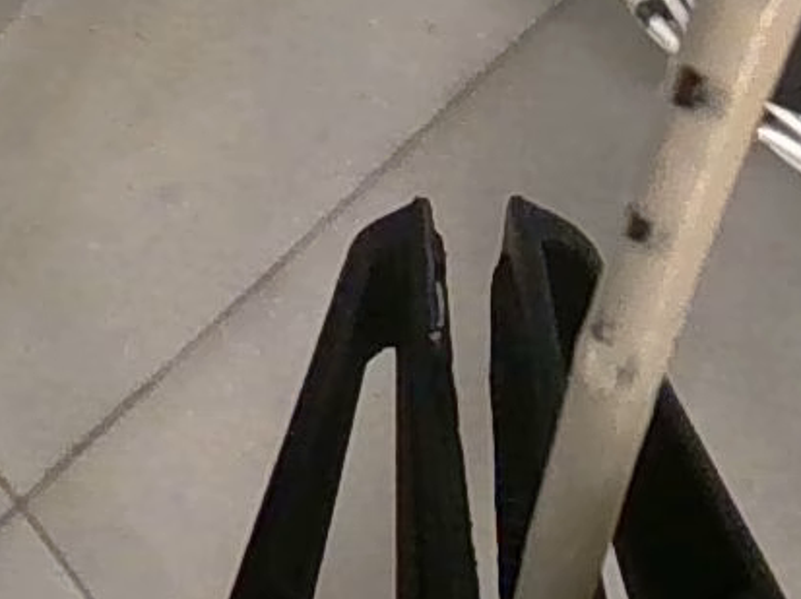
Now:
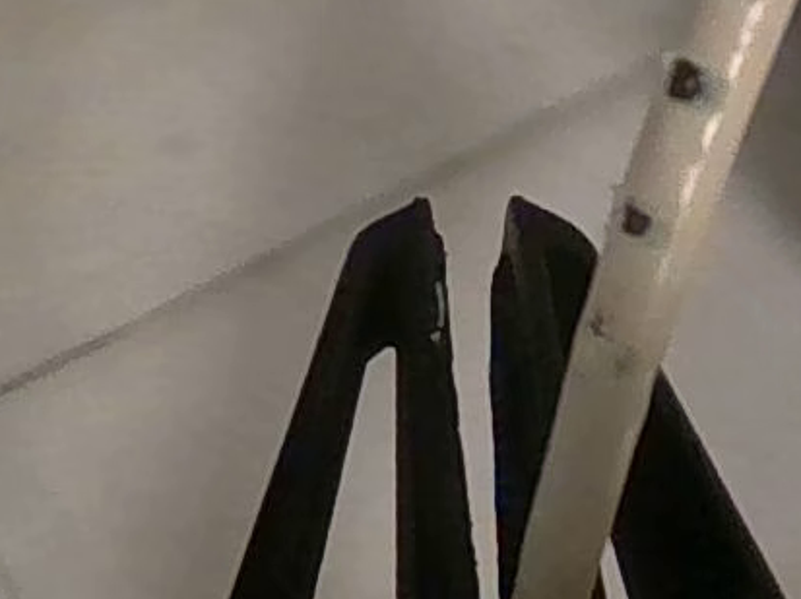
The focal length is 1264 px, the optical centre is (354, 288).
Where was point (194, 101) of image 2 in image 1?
[173, 150]
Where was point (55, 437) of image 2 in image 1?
[129, 485]
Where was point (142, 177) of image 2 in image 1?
[146, 229]
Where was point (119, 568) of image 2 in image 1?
[212, 595]
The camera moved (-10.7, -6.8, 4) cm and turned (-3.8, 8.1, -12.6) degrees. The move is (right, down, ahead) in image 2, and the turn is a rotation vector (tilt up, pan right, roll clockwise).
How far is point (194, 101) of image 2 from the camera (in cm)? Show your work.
Same point in image 1: (173, 150)
Lens distortion: small
Without the rotation = (173, 150) rotated by (3.8, -8.1, 12.6) degrees = (30, 2)
Parallax in x = 30 - 194 = -164 px
Pixels from centre = 30 - 354 = -324 px
Depth = (focal length × move right - pixels from centre × move ahead) / parallax = (1264 × (-10.7) - (-324) × 4) / (-164) = (-13524.8 - (-1296)) / (-164) = -12228.8 / (-164) = 74.6 cm
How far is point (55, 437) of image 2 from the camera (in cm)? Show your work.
Same point in image 1: (129, 485)
Lens distortion: small
Without the rotation = (129, 485) rotated by (3.8, -8.1, 12.6) degrees = (-88, 331)
Parallax in x = -88 - 55 = -143 px
Pixels from centre = -88 - 354 = -442 px
Depth = (focal length × move right - pixels from centre × move ahead) / parallax = (1264 × (-10.7) - (-442) × 4) / (-143) = (-13524.8 - (-1768)) / (-143) = -11756.8 / (-143) = 82.2 cm
